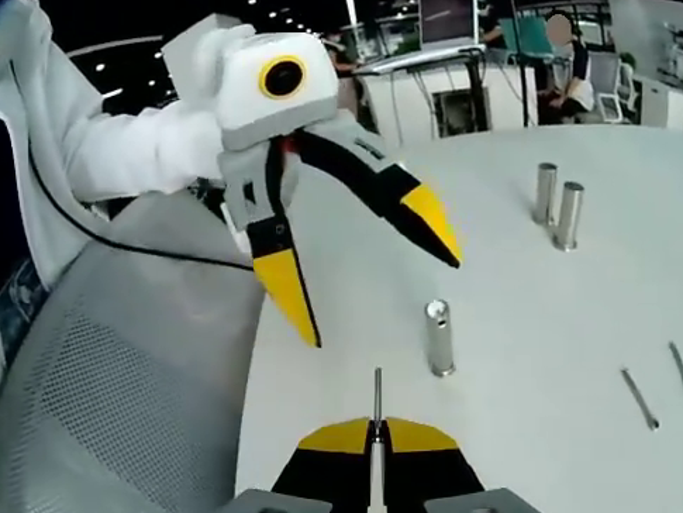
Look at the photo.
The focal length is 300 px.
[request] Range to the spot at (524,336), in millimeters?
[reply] 178 millimeters
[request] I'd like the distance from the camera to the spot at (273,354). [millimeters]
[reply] 240 millimeters
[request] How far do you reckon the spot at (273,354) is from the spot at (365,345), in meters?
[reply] 0.080 meters
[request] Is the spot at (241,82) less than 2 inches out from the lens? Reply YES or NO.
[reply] NO
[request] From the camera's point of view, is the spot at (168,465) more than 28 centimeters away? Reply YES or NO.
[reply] NO
